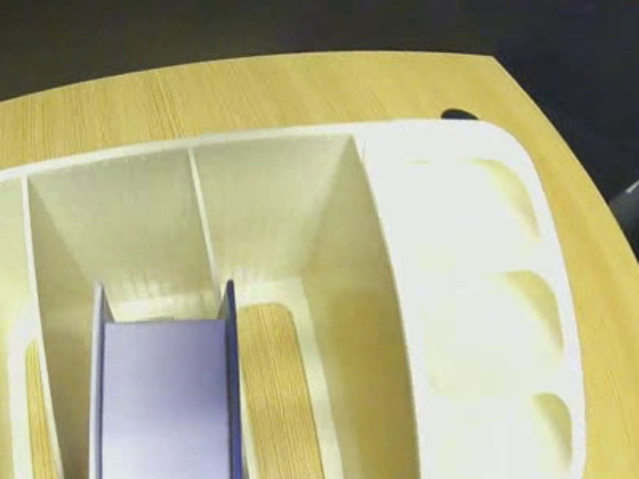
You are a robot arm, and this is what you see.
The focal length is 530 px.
Operator: Camera distance of the spot at pixel (123, 193)? Give it in cm. Roughly is fine. Tell me briefly.
Robot: 25 cm or so.
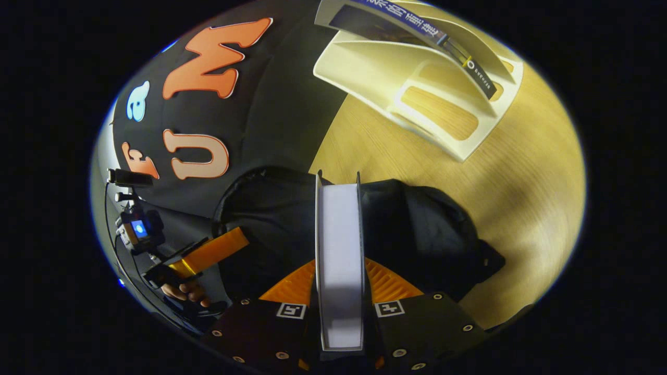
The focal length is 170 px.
Operator: Camera distance of the spot at pixel (200, 129)? Give it in cm. Roughly is fine. Tell me briefly.
Robot: 41 cm or so.
